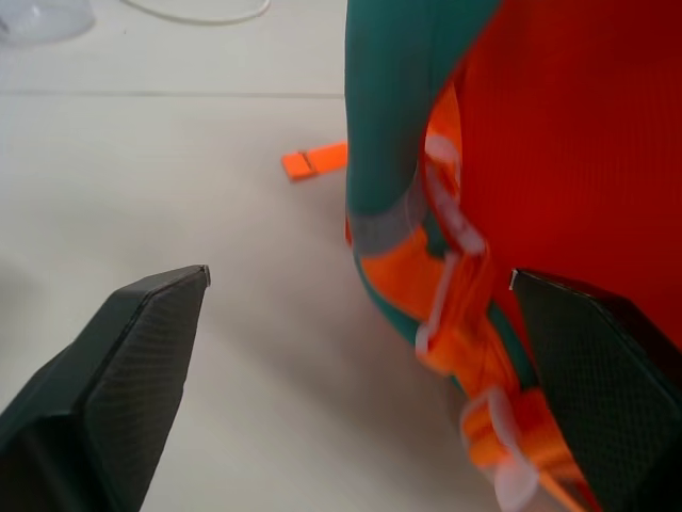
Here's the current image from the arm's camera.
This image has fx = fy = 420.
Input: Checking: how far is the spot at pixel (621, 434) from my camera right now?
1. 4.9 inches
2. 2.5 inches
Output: 2.
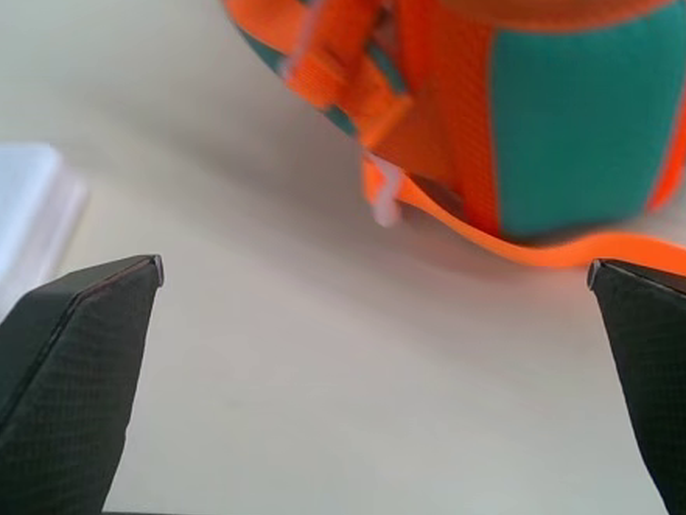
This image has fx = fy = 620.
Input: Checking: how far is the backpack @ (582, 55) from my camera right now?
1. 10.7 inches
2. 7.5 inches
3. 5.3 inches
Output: 3.
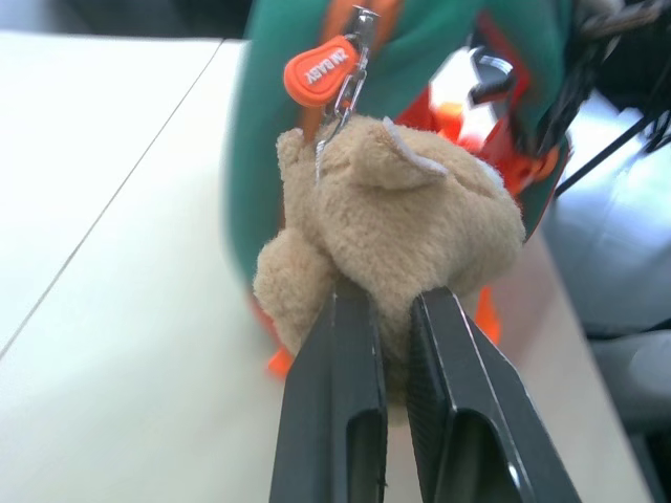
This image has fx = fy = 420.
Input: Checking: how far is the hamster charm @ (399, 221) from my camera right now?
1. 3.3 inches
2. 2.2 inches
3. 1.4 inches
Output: 1.
